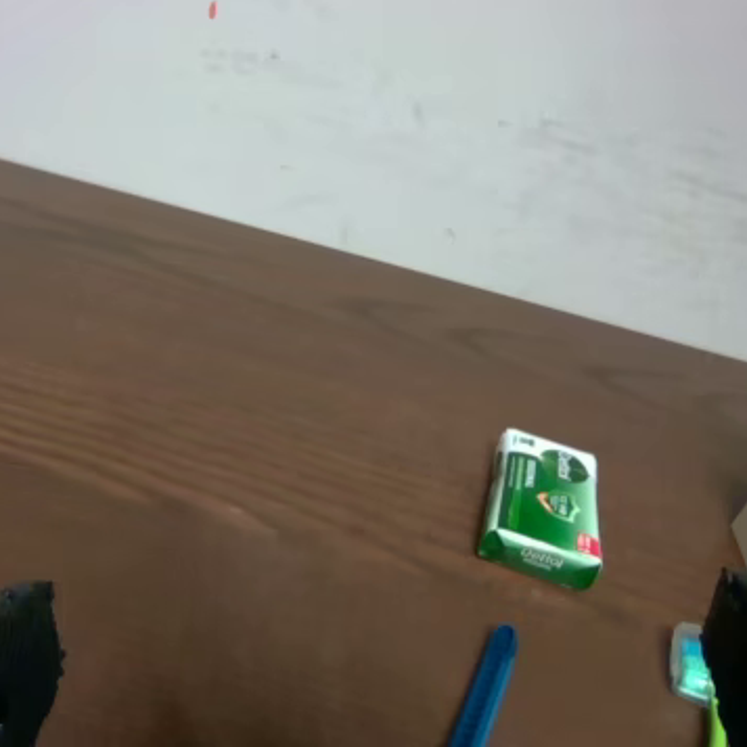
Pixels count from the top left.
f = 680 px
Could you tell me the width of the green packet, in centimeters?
5.6
